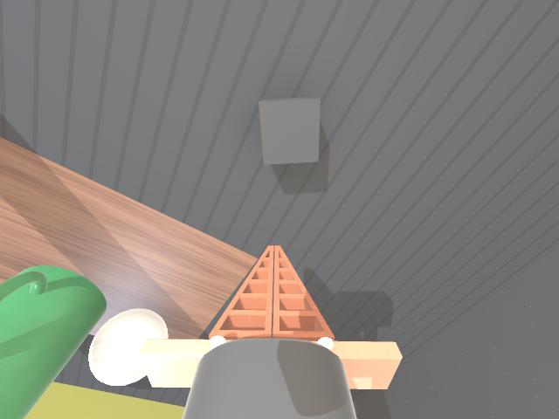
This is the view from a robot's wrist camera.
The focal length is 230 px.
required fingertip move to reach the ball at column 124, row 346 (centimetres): left: 13.5 / down: 11.5 / forward: 1.2
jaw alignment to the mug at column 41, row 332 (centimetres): left: 19.0 / down: 8.7
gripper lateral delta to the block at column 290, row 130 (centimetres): right: 1.0
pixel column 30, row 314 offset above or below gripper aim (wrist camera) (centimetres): down: 7.5
